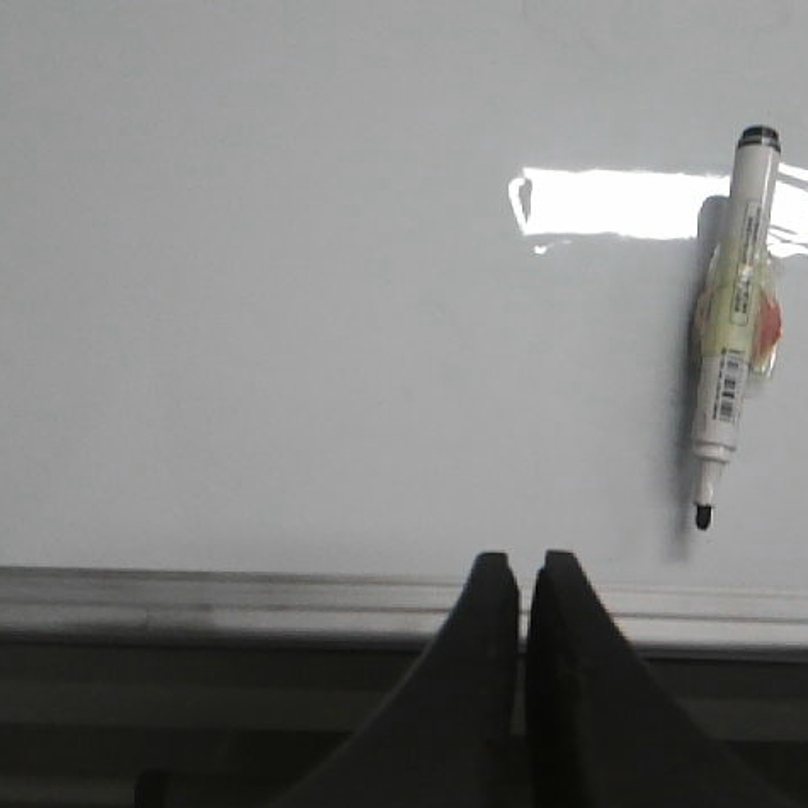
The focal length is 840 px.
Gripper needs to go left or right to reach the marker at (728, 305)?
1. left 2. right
2
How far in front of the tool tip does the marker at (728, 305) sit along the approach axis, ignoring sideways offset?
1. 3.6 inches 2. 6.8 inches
2
